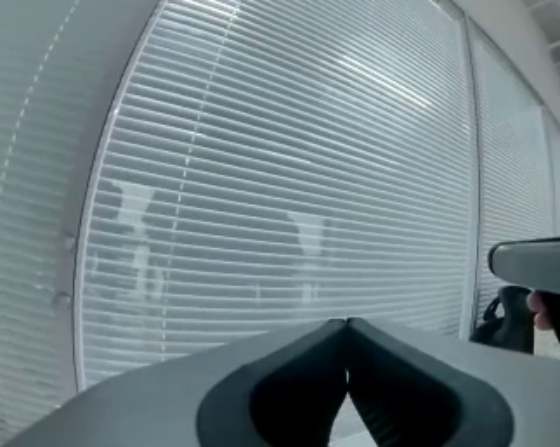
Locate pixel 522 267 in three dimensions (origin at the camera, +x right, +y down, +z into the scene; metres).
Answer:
(0.145, 0.031, 0.115)

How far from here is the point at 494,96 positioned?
887 millimetres

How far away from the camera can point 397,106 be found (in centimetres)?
65.3

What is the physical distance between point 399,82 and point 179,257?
74.2 cm

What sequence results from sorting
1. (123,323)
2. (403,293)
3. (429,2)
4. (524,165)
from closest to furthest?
(123,323), (403,293), (429,2), (524,165)

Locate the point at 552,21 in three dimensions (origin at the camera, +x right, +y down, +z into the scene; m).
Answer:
(2.564, -2.027, 1.215)

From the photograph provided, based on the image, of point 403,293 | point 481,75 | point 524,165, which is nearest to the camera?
point 403,293

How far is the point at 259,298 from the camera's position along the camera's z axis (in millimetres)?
519

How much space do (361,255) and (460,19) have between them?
1239 mm

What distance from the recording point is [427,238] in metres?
0.687

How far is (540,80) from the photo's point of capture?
120.4 cm

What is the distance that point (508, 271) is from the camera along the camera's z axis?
0.125 meters

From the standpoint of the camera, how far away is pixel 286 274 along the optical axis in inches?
21.20

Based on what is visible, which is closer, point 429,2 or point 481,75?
point 429,2

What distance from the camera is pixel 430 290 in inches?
27.27

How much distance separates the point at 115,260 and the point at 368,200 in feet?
1.777

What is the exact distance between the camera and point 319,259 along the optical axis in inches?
22.28

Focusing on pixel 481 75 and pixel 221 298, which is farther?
pixel 481 75

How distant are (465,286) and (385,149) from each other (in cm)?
58.3

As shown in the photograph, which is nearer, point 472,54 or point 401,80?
point 401,80

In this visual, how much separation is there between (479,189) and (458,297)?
0.419 metres

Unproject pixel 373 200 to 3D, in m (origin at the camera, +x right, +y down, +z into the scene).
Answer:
(0.231, -0.057, 0.618)

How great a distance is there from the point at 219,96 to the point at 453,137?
0.767m
